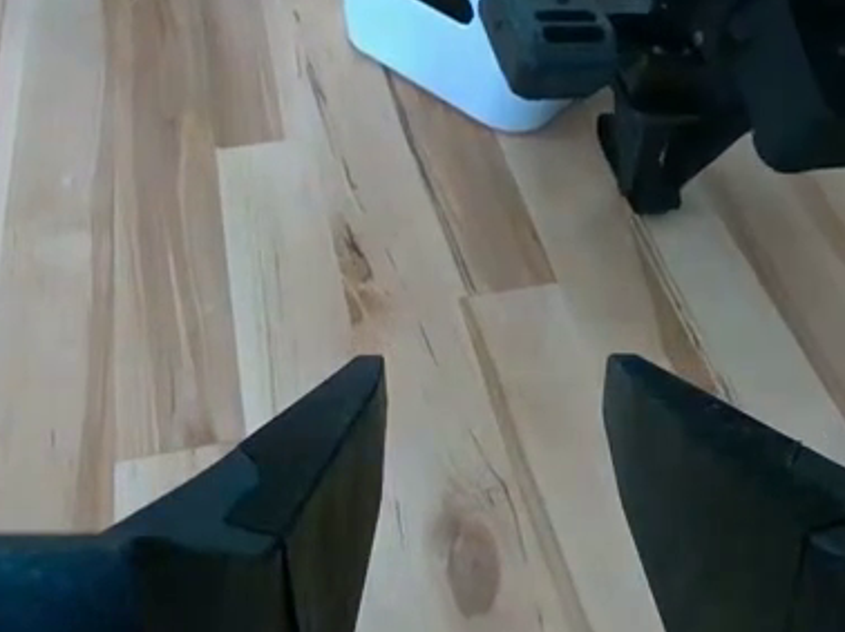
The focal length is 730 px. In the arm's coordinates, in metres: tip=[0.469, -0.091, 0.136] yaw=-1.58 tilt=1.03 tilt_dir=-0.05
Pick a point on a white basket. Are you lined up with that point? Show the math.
White basket: at (412, 36)
Where the gripper would land if lowered straight down: (444, 624)
Error right in the image ≈ -0.016 m
Error up in the image ≈ 0.249 m
Image right, in the arm's axes = (cos(yaw), sin(yaw)) = (cos(-1.58), sin(-1.58)) = (-0.009, -1.000)
Image up, in the arm's axes = (-sin(yaw), cos(yaw)) = (1.000, -0.009)
Move = error right · image right + error up · image up = -0.016 · (-0.009, -1.000) + 0.249 · (1.000, -0.009) = (0.249, 0.014) m
New position = tip + move = (0.469, -0.091) + (0.249, 0.014) = (0.718, -0.077) m
Distance to move = √(0.249² + 0.014²) = 0.249 m
Lined up (within 0.02 m)? 0.249 ≥ 0.02, so no
